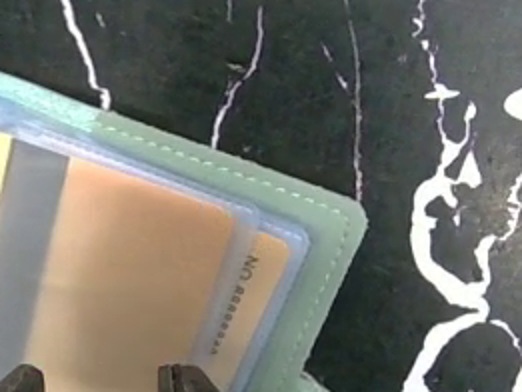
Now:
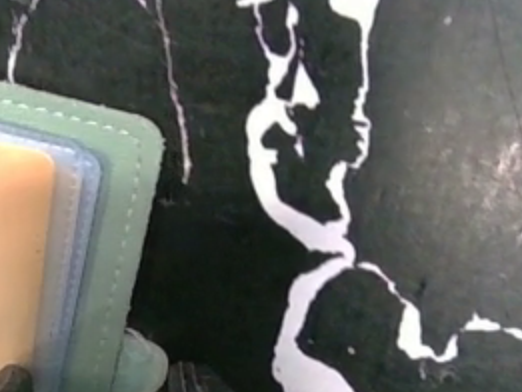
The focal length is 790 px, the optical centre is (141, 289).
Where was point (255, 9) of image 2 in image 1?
[439, 102]
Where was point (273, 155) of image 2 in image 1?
[432, 221]
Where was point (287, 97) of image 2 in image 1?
[453, 176]
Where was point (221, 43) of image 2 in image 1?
[405, 125]
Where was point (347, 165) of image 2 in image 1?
[495, 237]
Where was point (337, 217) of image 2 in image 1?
[478, 279]
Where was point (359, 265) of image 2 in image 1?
[490, 321]
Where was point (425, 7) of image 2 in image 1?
out of view
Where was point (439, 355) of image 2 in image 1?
out of view
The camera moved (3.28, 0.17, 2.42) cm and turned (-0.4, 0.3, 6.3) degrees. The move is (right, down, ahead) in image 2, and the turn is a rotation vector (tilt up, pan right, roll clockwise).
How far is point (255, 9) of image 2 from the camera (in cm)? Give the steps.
In image 1: (439, 102)
Lens distortion: small
Without the rotation = (439, 102) rotated by (0.4, -0.3, -6.3) degrees = (412, 65)
Parallax in x = 412 - 255 = 157 px
Pixels from centre = 412 - 141 = 271 px
Depth = (focal length * move right - pixels from centre * move ahead) / parallax = (790 * 3.28 - 271 * 2.42) / 157 = (2591.2 - 655.82) / 157 = 1935.38 / 157 = 12.3 cm
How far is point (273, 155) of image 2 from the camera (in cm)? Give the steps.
In image 1: (432, 221)
Lens distortion: small
Without the rotation = (432, 221) rotated by (0.4, -0.3, -6.3) degrees = (418, 184)
Parallax in x = 418 - 273 = 145 px
Pixels from centre = 418 - 141 = 277 px
Depth = (focal length * move right - pixels from centre * move ahead) / parallax = (790 * 3.28 - 277 * 2.42) / 145 = (2591.2 - 670.34) / 145 = 1920.86 / 145 = 13.2 cm
